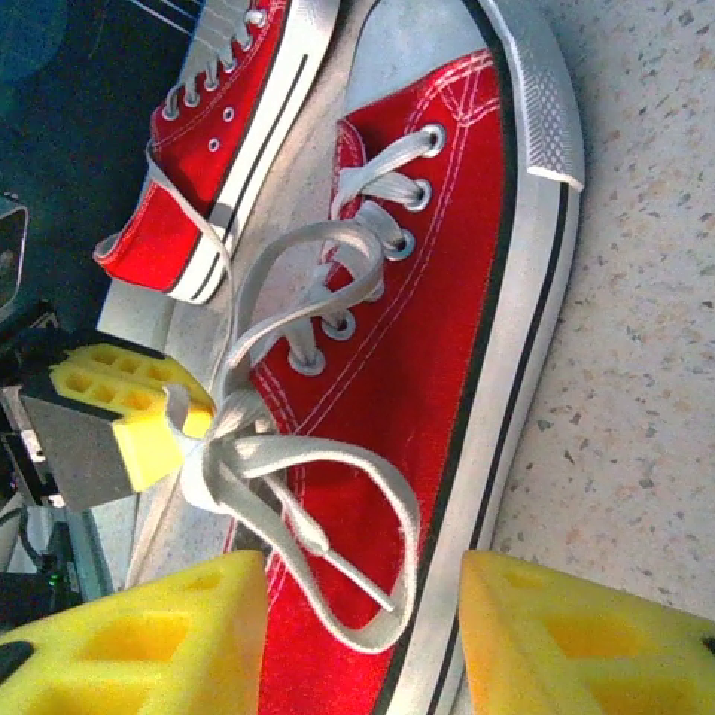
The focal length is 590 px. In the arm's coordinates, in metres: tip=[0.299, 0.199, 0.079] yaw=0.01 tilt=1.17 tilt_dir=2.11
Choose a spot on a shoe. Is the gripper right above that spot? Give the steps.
Shoe: at (221, 125)
Where the gripper would land: (602, 599)
Error right in the picture ≈ -0.160 m
Error up in the picture ≈ 0.265 m
Picture right, in the arm's axes = (cos(yaw), sin(yaw)) = (cos(0.01), sin(0.01)) = (1.000, 0.010)
Picture up, in the arm's axes = (-sin(yaw), cos(yaw)) = (-0.010, 1.000)
Move = error right × picture right + error up × picture up = -0.160 × (1.000, 0.010) + 0.265 × (-0.010, 1.000) = (-0.163, 0.263) m
New position = tip + move = (0.299, 0.199) + (-0.163, 0.263) = (0.136, 0.462) m
Distance to move = √((-0.163)² + 0.263²) = 0.309 m
Lined up (within 0.02 m)? 0.309 ≥ 0.02, so no
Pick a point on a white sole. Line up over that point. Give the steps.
White sole: at (307, 48)
Where the gripper would land: (602, 599)
Error right in the picture ≈ -0.103 m
Error up in the picture ≈ 0.289 m
Picture right, in the arm's axes = (cos(yaw), sin(yaw)) = (cos(0.01), sin(0.01)) = (1.000, 0.010)
Picture up, in the arm's axes = (-sin(yaw), cos(yaw)) = (-0.010, 1.000)
Move = error right × picture right + error up × picture up = -0.103 × (1.000, 0.010) + 0.289 × (-0.010, 1.000) = (-0.106, 0.288) m
New position = tip + move = (0.299, 0.199) + (-0.106, 0.288) = (0.193, 0.487) m
Distance to move = √((-0.106)² + 0.288²) = 0.307 m
Lined up already (within 0.02 m)? 0.307 ≥ 0.02, so no
